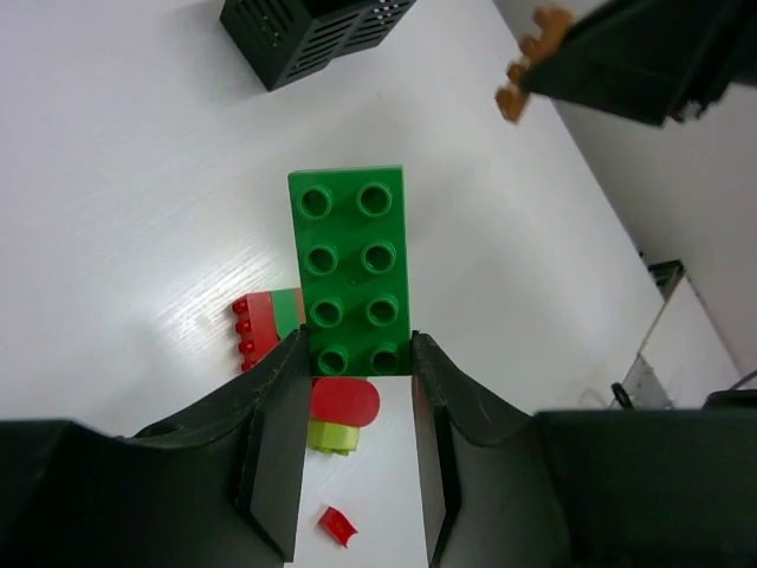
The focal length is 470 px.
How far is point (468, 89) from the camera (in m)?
0.566
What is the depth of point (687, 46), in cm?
23.6
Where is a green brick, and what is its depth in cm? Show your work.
Position in the image: (349, 272)
Edges: (345, 171), (355, 376)
Size in the image = √((355 − 345)² + (376 − 171)²) = 205 px
Real size ≈ 6.2 cm
Distance = focal length × real size ÷ size in the image = 470 × 6.2 ÷ 205 = 14.2 cm
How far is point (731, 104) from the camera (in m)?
0.581
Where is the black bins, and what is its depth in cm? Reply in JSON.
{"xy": [310, 33], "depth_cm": 35.5}
